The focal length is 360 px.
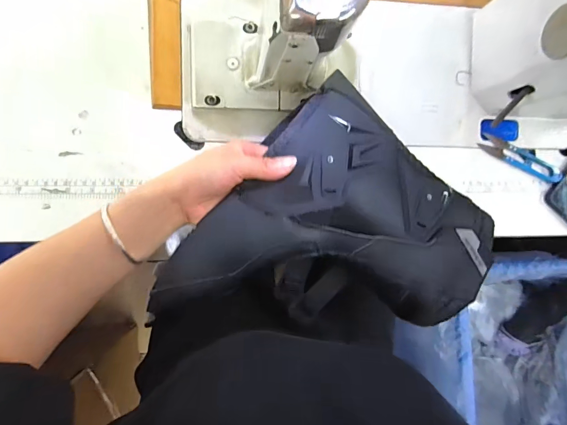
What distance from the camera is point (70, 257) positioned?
320mm

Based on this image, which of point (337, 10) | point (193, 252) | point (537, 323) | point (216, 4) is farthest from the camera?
point (537, 323)

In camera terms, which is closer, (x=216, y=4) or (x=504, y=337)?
(x=216, y=4)

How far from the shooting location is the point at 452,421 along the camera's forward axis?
0.266m

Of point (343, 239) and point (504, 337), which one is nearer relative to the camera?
point (343, 239)

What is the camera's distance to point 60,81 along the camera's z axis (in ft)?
1.402

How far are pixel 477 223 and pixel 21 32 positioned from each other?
22.59 inches

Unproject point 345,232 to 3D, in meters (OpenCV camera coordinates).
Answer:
(0.062, 0.020, 0.362)

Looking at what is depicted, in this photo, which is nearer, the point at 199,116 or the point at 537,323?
the point at 199,116

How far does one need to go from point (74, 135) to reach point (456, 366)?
27.15 inches

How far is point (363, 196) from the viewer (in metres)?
0.357

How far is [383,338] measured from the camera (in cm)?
58.5

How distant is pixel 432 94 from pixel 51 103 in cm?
46.4

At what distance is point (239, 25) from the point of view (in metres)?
0.422

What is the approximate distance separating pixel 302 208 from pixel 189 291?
133 millimetres

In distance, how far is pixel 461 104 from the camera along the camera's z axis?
0.462m

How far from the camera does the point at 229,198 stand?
34.6 cm

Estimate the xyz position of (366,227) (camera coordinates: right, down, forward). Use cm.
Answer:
(8.4, 1.5, 36.1)

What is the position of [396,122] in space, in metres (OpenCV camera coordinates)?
(0.146, -0.116, 0.465)

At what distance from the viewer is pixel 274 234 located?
1.177 feet

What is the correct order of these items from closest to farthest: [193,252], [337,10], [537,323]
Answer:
[337,10]
[193,252]
[537,323]

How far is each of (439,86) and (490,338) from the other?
77.1 cm

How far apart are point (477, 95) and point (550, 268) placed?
41.3cm
